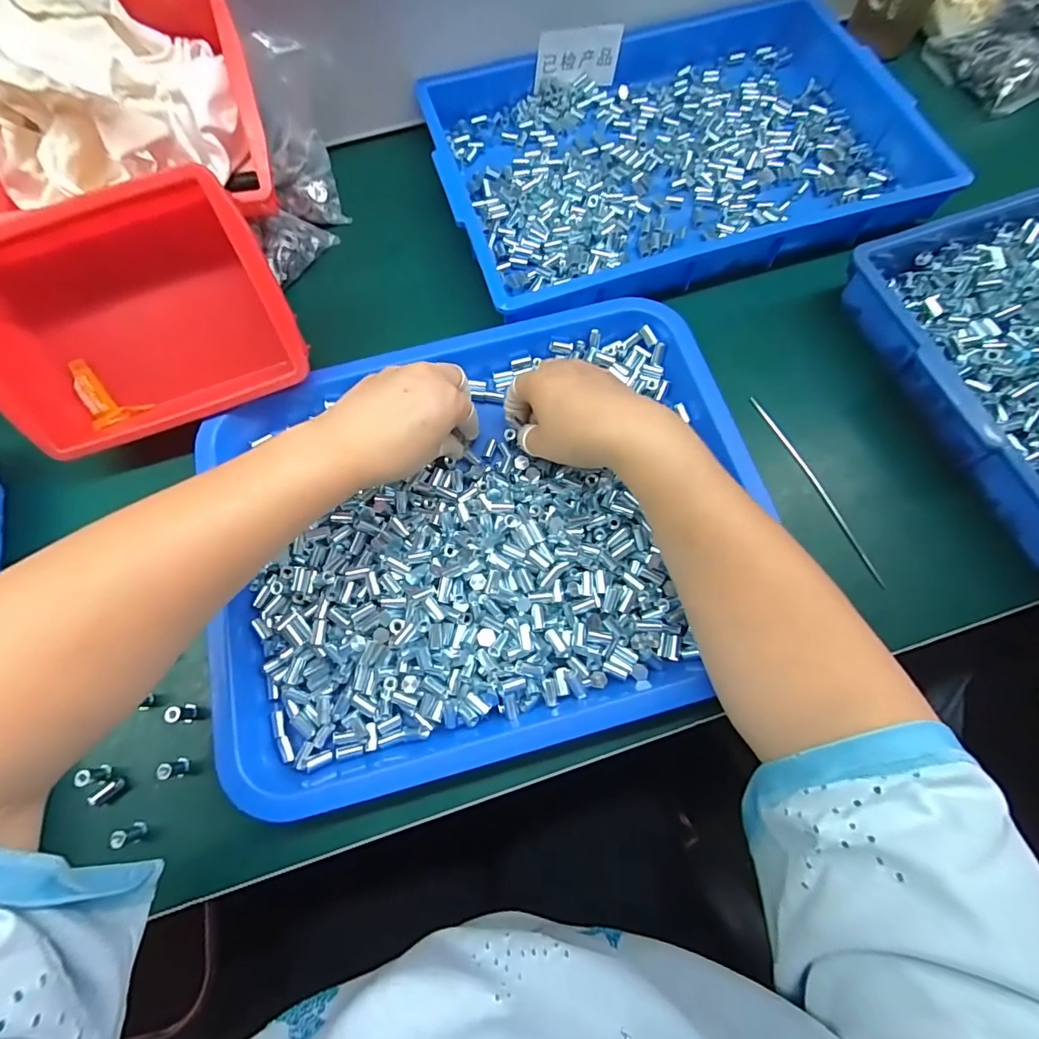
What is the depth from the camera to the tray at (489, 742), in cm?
34.9
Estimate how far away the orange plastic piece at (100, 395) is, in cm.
38.3
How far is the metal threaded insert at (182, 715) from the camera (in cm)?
32.8
